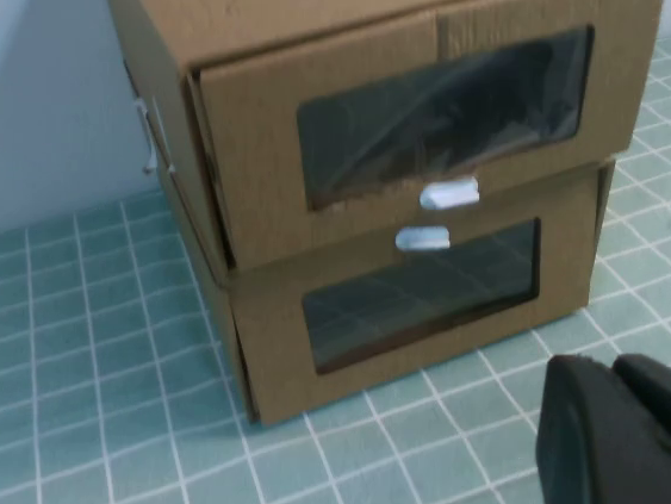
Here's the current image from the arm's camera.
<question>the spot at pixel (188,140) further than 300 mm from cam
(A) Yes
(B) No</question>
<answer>A</answer>
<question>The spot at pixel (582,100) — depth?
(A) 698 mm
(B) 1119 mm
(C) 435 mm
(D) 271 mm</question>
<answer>C</answer>
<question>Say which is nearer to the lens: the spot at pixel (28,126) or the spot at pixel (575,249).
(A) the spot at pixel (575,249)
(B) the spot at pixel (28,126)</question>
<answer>A</answer>
